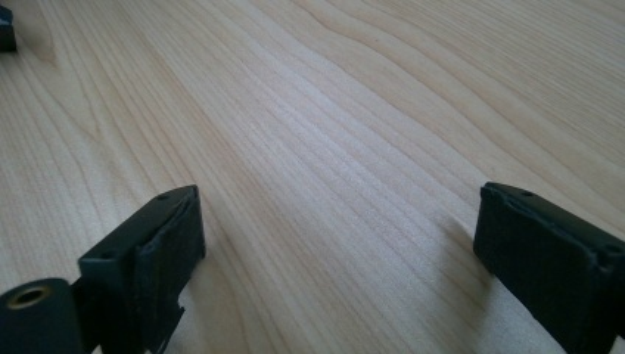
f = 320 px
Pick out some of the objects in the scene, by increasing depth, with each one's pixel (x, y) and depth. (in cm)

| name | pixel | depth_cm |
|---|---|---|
| black plastic object | [124, 300] | 6.3 |
| black plastic object | [568, 272] | 6.7 |

